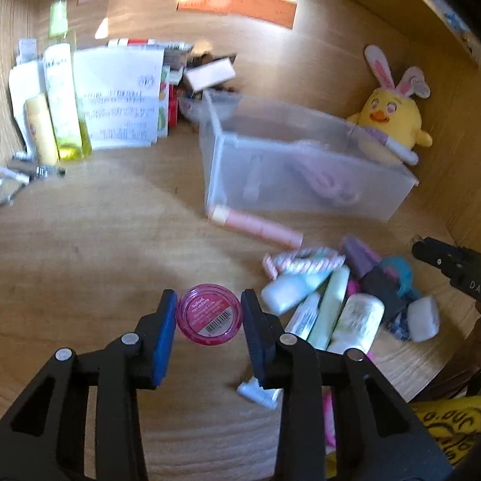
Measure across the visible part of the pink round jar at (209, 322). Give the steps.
True size: about 3.3 cm
Opposite edges: (209, 283), (209, 346)
Size in the image = 346 - 283 = 63 px
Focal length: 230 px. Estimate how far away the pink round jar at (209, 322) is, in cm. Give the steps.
Depth = focal length * true size / size in the image = 230 * 3.3 / 63 = 12.0 cm
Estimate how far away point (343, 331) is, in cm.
11.4
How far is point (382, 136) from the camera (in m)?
0.29
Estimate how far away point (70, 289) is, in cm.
14.0
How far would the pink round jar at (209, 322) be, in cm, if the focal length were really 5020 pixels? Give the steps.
Depth = focal length * true size / size in the image = 5020 * 3.3 / 63 = 263.0 cm
